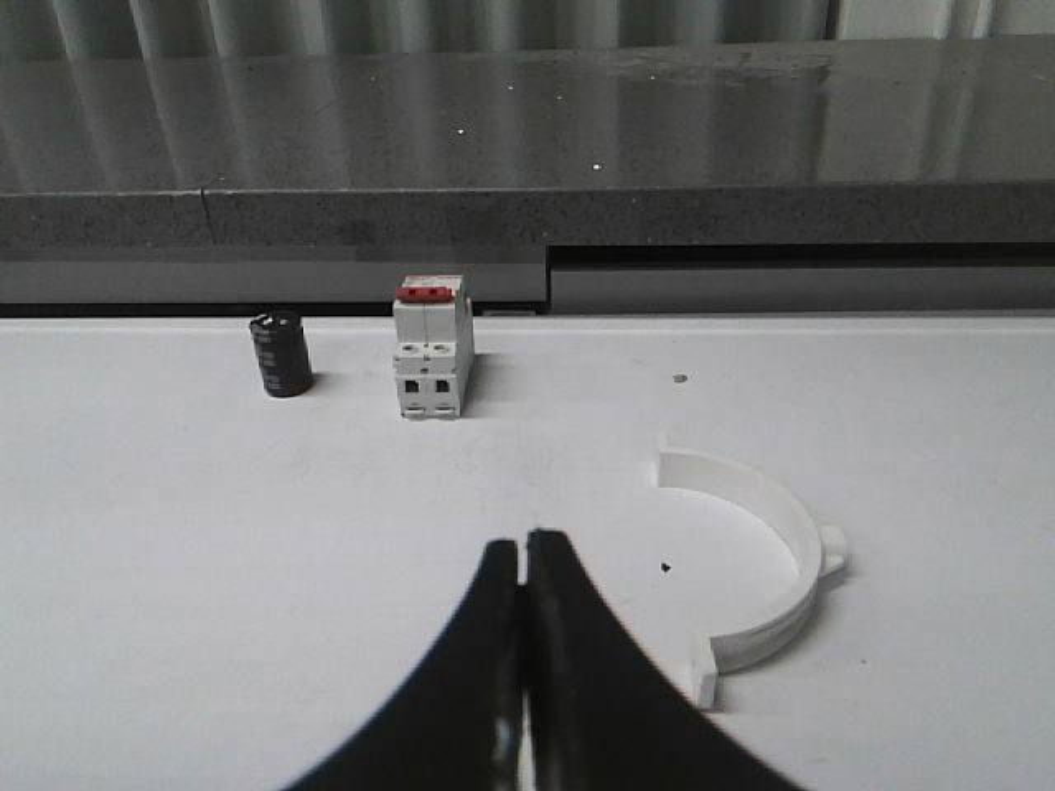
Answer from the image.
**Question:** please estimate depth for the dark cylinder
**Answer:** 0.476 m

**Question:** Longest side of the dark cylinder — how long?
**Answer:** 0.052 m

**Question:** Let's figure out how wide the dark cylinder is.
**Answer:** 0.028 m

